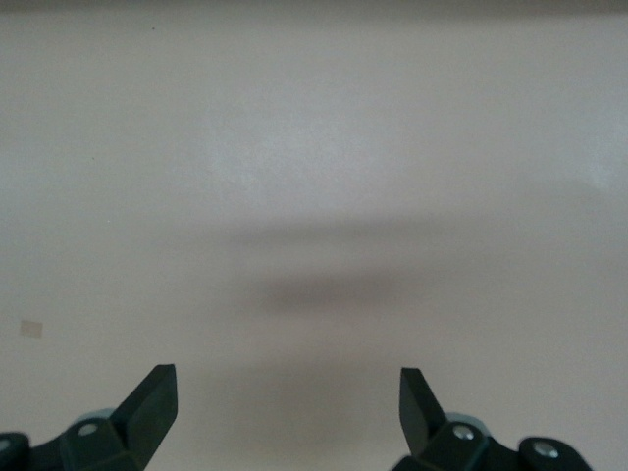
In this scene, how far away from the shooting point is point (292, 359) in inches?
22.13

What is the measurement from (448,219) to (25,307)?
0.62 metres

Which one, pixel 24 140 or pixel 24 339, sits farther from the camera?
pixel 24 339

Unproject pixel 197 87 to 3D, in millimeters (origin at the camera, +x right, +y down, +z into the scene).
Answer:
(-160, -201, 509)

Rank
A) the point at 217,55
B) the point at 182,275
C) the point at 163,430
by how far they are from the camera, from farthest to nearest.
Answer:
the point at 182,275 > the point at 217,55 > the point at 163,430

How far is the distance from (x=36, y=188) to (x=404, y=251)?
521mm

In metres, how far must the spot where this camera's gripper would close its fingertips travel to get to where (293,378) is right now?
0.43

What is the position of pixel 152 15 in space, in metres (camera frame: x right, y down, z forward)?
(-0.216, -0.292, 0.495)

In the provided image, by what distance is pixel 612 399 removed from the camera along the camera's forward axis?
0.59 meters

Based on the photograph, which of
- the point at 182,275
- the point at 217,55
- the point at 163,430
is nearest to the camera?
the point at 163,430

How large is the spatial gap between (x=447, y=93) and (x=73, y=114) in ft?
1.68

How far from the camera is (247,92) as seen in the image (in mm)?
512

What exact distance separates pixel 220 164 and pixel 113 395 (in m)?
0.38

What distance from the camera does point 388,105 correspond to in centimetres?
52.1

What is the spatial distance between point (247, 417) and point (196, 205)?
1.068 feet

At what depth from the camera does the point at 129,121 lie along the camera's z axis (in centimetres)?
51.1

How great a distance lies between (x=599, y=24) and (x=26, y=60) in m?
0.77

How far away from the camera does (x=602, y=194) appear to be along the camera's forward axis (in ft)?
1.79

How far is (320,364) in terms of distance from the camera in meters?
0.56

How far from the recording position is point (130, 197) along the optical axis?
0.52 meters

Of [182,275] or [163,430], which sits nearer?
[163,430]

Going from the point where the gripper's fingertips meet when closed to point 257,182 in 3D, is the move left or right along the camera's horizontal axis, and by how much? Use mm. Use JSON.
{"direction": "left", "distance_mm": 71}

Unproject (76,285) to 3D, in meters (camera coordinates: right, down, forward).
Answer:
(-0.343, 0.069, 0.537)

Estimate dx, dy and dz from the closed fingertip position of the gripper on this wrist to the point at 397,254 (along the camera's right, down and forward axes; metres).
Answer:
(0.128, -0.034, 0.384)

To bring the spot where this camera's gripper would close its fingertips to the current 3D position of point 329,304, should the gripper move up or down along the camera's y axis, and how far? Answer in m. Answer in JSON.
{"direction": "down", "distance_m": 0.039}

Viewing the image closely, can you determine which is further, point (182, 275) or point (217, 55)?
point (182, 275)

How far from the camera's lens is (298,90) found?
514 mm
